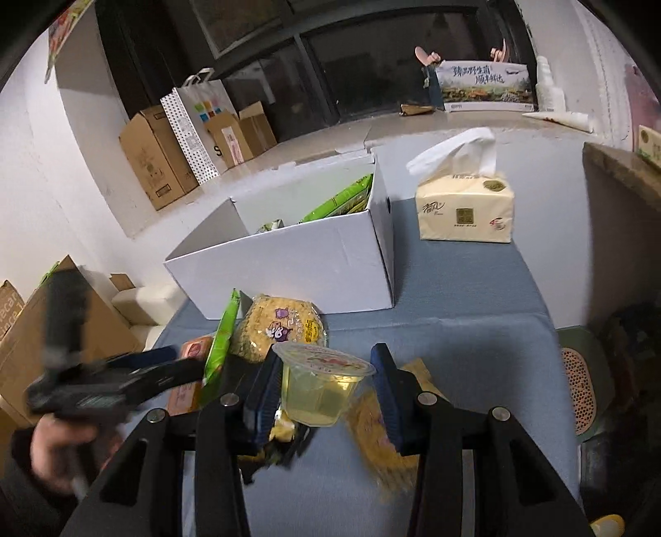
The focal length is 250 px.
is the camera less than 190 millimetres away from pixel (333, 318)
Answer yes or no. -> No
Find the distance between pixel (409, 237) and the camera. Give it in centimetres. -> ~35.7 centimetres
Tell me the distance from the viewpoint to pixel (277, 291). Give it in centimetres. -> ~28.4 centimetres
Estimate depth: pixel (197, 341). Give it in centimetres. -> ~31.9 centimetres
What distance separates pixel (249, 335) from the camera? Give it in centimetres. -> ~25.1 centimetres
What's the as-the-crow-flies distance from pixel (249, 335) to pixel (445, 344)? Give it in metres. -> ~0.194 metres
